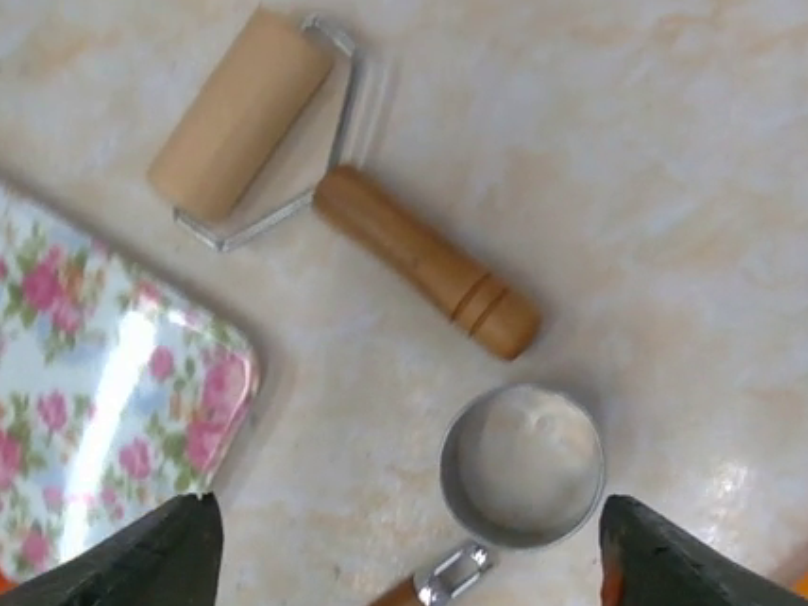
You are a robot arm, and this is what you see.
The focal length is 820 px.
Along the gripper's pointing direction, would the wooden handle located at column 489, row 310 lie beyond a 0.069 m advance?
Yep
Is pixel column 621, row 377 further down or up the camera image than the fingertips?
Up
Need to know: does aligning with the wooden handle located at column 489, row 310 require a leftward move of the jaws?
Nope
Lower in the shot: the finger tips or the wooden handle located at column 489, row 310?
The finger tips
